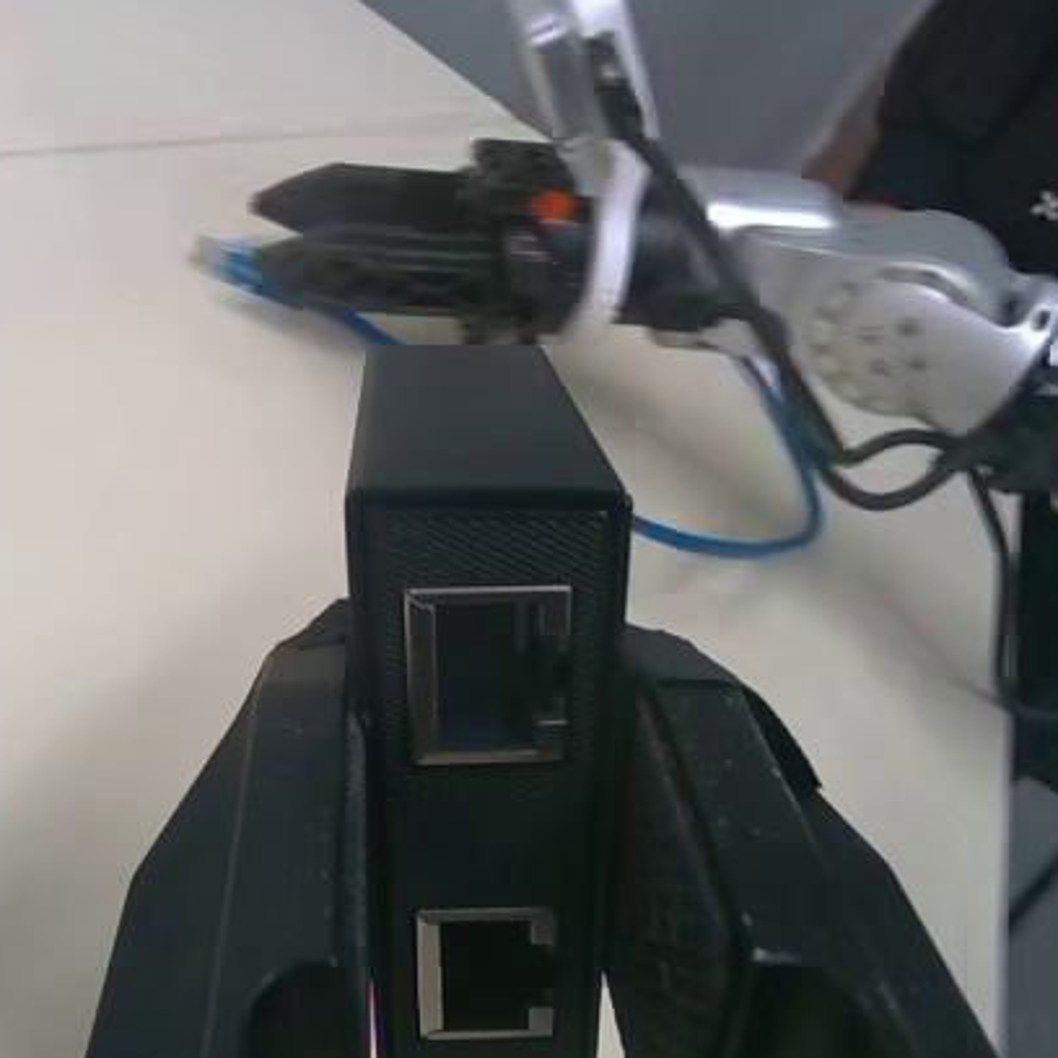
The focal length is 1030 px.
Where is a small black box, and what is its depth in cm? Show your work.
Pixel: (486, 501)
Edge pixels: (361, 722), (615, 722)
Apparent size = 615 - 361 = 254 px
Real size ≈ 1.9 cm
Depth = focal length × real size / apparent size = 1030 × 1.9 / 254 = 7.7 cm
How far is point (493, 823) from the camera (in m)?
0.078
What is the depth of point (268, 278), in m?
0.359
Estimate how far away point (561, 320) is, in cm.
33.9
